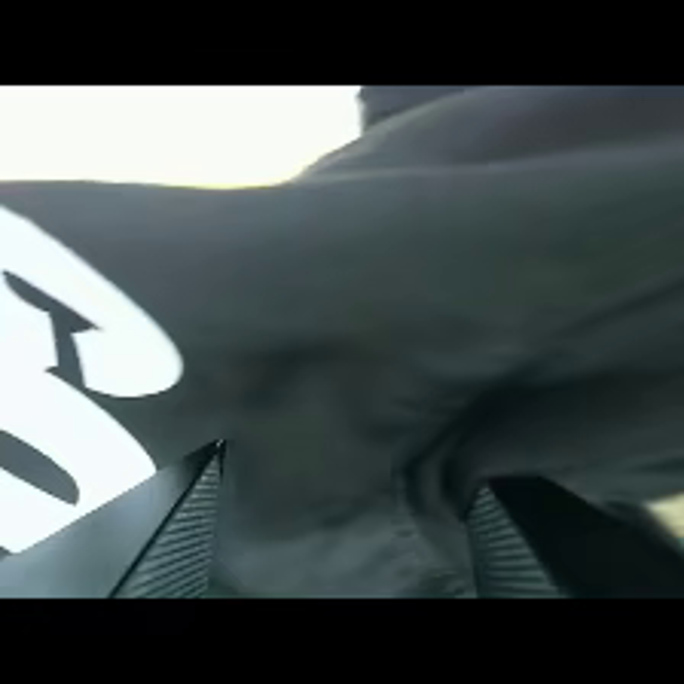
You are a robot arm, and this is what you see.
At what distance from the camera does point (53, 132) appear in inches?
Approximately 11.7 in
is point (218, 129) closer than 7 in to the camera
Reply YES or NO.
NO
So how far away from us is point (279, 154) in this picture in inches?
Approximately 11.9 in
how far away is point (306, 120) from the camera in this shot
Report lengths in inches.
Approximately 11.9 in
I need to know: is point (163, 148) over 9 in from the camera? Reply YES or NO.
YES
